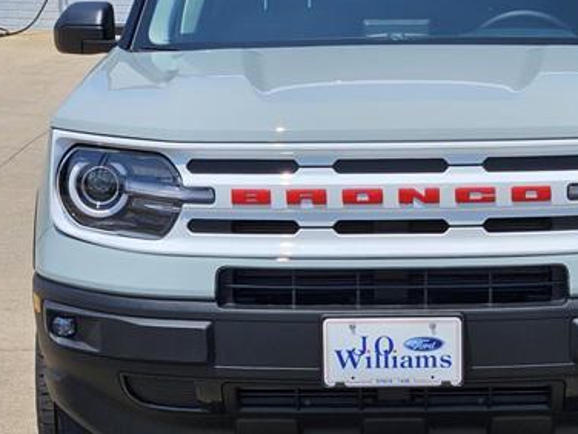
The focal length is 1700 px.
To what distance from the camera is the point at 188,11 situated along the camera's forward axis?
5487mm

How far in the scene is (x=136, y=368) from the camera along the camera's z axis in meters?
4.18

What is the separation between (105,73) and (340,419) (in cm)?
133

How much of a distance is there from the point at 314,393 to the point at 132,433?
50cm

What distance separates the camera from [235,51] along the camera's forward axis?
508 cm

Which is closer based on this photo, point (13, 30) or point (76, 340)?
point (76, 340)

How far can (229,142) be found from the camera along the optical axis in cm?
414

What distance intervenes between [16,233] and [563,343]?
5243 mm

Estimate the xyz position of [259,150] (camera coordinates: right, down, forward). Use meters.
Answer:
(-0.07, -0.16, 4.12)

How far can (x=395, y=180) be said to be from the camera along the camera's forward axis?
408 cm

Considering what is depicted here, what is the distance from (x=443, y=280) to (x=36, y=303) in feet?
3.51

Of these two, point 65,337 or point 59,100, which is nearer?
point 65,337

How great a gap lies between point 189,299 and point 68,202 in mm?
455

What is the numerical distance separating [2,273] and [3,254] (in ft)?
1.35

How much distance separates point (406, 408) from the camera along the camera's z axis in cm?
415

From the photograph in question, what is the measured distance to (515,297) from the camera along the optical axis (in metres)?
4.09

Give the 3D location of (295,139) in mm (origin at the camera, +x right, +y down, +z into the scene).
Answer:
(17, -188, 4117)

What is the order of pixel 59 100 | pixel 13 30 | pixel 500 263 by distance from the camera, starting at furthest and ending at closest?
pixel 13 30 → pixel 59 100 → pixel 500 263

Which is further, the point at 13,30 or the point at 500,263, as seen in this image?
the point at 13,30

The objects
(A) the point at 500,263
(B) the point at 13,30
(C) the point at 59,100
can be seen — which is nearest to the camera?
(A) the point at 500,263

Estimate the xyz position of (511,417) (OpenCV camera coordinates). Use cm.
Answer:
(54, 49, 413)

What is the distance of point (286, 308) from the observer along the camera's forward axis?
4.08 m

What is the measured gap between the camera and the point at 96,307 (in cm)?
420
